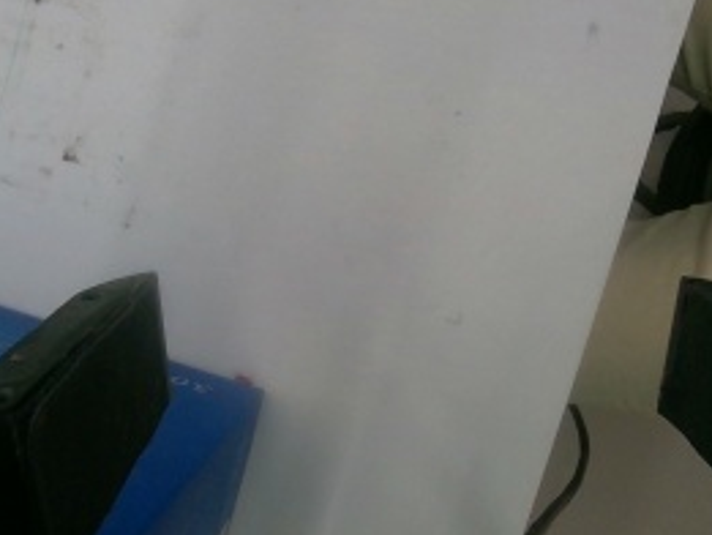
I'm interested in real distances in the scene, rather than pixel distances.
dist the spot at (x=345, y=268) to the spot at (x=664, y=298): 250 mm.
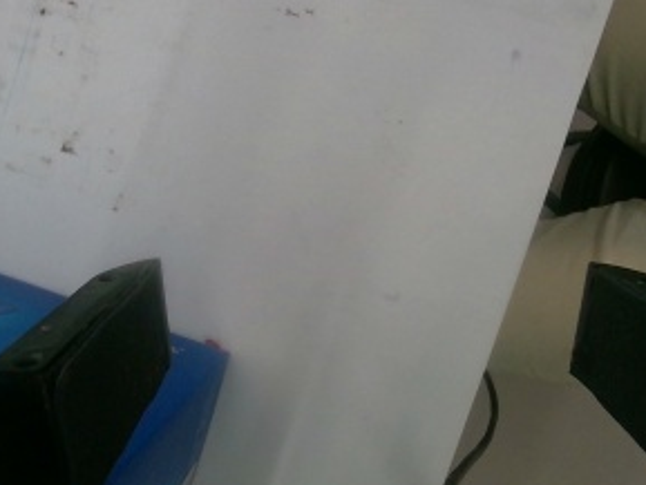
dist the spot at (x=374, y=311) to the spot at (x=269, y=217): 80 mm.
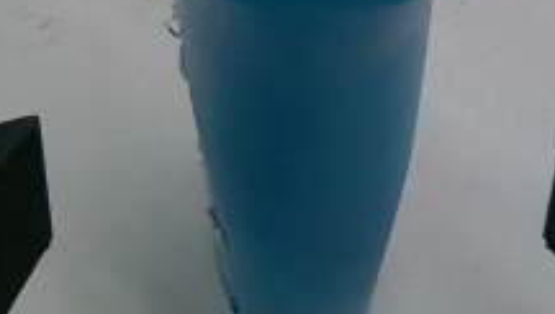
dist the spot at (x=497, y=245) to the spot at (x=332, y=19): 164 mm.
